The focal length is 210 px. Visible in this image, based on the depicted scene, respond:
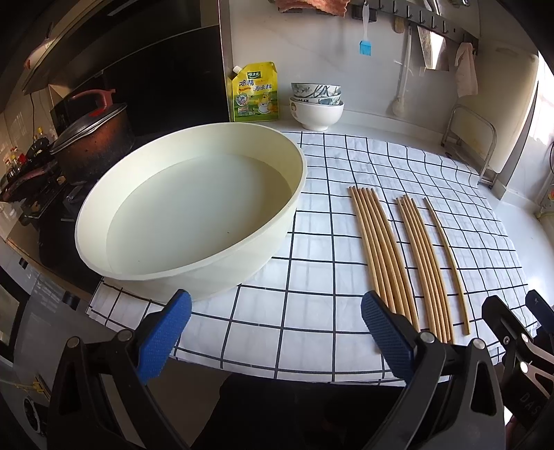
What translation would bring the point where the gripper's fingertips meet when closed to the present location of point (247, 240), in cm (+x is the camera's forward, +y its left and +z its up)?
(1.4, 2.0, 2.9)

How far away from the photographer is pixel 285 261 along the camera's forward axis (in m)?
0.23

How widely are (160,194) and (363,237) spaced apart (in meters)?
0.29

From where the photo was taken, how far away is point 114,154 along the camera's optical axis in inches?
11.38

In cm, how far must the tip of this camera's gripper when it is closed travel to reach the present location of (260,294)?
7.7

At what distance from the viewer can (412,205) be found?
28.3 cm

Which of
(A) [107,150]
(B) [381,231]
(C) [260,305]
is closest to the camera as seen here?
(C) [260,305]

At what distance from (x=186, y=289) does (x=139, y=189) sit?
24.2 cm

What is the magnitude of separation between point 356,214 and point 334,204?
35 mm

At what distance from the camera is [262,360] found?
0.508ft

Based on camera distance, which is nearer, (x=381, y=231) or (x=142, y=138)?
(x=381, y=231)

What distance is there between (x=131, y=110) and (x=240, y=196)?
0.56 metres

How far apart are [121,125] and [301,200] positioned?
14.43 inches

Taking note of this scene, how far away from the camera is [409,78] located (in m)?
0.39

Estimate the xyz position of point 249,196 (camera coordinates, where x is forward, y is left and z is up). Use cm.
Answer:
(26.5, 3.5, 4.5)

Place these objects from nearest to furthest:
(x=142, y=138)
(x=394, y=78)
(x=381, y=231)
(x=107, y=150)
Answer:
(x=381, y=231), (x=107, y=150), (x=394, y=78), (x=142, y=138)

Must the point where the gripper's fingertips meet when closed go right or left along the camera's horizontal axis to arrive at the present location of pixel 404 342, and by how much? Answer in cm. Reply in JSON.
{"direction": "right", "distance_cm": 4.9}

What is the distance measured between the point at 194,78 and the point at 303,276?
0.54 m

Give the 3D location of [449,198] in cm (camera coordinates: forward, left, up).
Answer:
(30.7, -33.6, 6.6)

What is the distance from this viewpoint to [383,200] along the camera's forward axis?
0.30m

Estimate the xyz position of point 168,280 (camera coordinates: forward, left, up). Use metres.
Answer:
(0.131, 0.075, -0.033)

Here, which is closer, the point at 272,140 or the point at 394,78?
the point at 272,140

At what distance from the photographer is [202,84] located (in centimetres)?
42.3

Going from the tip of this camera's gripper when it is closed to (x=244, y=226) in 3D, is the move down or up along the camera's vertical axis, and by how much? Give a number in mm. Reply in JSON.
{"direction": "up", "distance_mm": 41}

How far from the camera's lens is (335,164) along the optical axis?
36.3cm

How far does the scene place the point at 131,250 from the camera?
0.686ft

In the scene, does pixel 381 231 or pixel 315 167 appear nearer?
pixel 381 231
